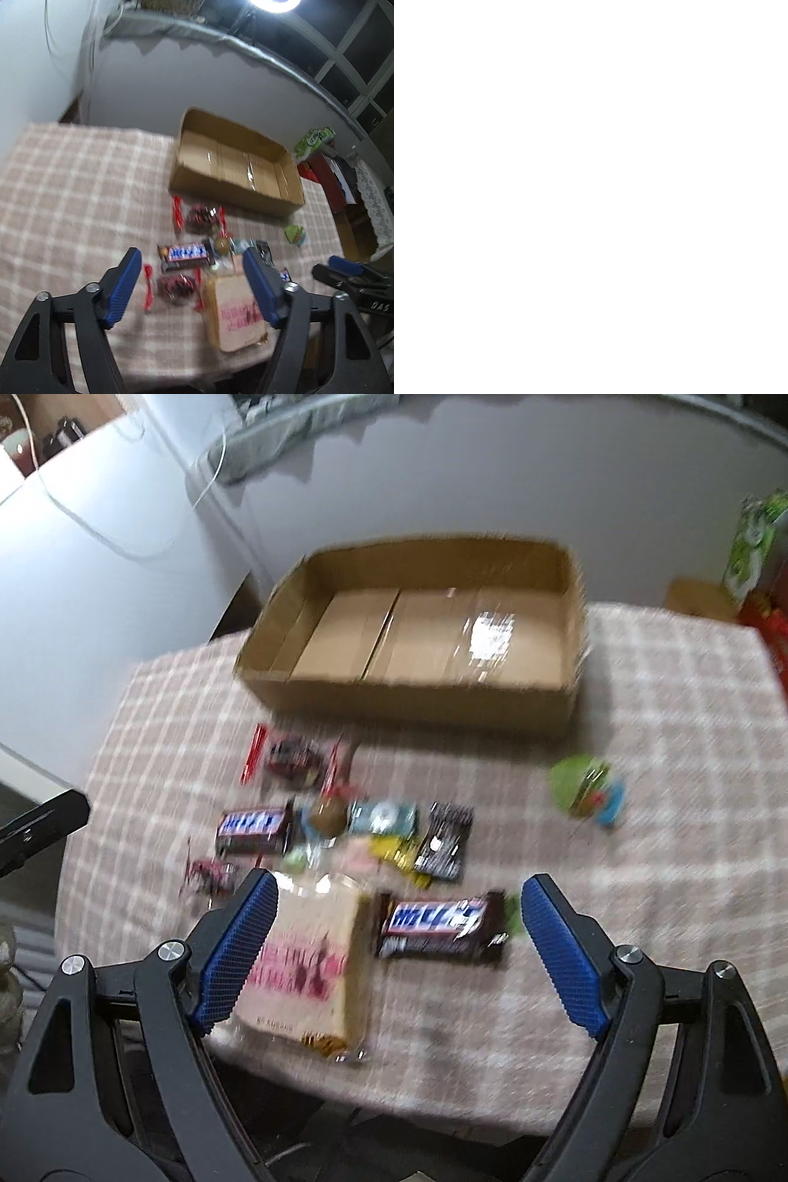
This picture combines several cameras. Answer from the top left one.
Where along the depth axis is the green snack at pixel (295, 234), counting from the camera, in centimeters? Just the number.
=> 33.4
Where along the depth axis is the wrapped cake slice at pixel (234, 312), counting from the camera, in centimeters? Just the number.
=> 20.0
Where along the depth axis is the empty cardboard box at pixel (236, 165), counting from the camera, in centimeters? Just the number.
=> 38.9
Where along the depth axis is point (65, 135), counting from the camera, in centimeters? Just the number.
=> 27.9
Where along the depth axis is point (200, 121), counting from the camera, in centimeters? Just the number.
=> 36.9
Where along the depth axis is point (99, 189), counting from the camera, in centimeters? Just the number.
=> 25.9
